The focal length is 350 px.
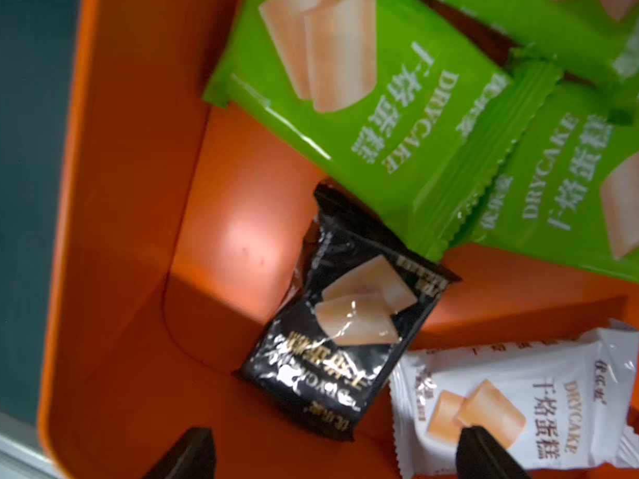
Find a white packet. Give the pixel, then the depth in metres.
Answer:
(520, 406), 0.117 metres

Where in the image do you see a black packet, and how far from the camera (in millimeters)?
(346, 326), 111 millimeters

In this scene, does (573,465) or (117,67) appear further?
(573,465)

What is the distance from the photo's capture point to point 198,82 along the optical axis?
3.85 inches

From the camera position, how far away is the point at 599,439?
4.70 inches

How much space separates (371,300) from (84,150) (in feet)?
0.263

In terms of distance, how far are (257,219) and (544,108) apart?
90mm

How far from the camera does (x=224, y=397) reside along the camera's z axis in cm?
13.3

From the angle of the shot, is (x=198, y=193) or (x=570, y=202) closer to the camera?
(x=570, y=202)

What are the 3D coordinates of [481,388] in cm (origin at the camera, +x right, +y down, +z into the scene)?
(5.5, 4.8, 11.7)

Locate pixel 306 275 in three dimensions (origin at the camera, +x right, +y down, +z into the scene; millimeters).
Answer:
(-4, 11, 109)

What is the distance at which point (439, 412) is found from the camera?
0.395 ft

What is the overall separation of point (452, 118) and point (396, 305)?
2.02 inches

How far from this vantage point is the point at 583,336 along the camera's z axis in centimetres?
11.8

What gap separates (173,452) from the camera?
0.286 ft

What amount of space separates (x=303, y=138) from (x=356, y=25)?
2.8 cm

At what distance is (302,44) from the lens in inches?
3.52

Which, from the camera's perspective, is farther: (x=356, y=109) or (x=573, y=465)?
(x=573, y=465)

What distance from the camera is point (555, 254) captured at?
0.100 m
